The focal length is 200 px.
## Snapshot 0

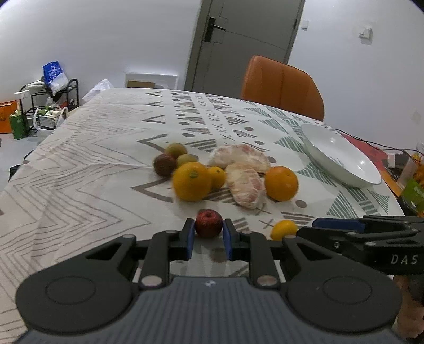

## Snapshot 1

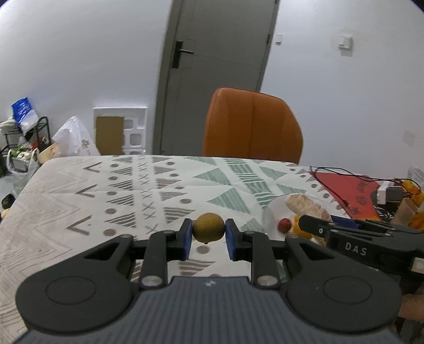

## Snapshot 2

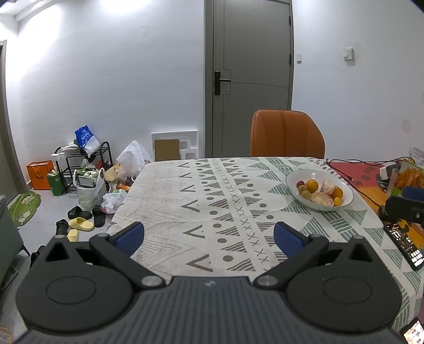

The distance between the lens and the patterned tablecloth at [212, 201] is 48.1 centimetres.
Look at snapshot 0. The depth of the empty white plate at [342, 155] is 38.6 centimetres.
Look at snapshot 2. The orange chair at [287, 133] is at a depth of 101.4 centimetres.
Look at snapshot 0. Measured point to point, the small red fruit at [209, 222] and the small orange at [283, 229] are 7.3 centimetres apart.
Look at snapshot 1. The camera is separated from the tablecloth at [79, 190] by 30.2 centimetres.
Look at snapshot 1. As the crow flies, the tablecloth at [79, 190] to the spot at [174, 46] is 141.3 centimetres.
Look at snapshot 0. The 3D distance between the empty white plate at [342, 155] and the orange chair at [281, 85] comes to 55.6 centimetres.
